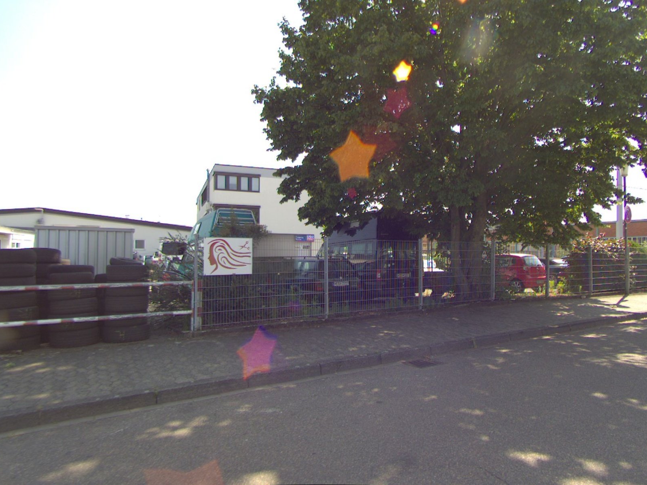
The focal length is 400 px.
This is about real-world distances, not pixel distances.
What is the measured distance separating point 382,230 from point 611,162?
6621mm

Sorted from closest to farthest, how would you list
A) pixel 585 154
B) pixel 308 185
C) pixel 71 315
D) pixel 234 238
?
pixel 71 315, pixel 234 238, pixel 585 154, pixel 308 185

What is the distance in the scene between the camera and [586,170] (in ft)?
32.9

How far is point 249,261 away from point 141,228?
3851 centimetres

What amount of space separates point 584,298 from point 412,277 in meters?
6.16

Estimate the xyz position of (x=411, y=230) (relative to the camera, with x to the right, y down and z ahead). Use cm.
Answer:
(244, -32, 1112)

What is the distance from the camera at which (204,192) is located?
54.4 meters

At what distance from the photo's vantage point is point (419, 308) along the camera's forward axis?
8.95m

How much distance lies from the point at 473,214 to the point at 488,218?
0.97 m

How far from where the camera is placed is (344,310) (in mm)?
8328

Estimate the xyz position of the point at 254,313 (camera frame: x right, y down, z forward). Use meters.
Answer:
(-1.38, 1.36, 7.94)

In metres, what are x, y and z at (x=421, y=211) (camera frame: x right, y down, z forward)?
(2.94, -0.89, 11.89)

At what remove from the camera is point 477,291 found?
10.6 metres

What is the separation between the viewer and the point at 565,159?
38.9 feet

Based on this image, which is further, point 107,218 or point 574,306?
point 107,218

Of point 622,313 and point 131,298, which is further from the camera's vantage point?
point 622,313

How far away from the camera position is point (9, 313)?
17.5 ft

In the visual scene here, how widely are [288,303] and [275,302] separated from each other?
0.91 ft

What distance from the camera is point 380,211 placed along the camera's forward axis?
37.8 ft

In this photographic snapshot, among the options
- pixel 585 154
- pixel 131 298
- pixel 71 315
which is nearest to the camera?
pixel 71 315

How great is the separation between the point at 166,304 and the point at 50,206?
38.4 meters

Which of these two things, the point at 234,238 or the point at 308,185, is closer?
the point at 234,238

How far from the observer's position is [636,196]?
10811mm
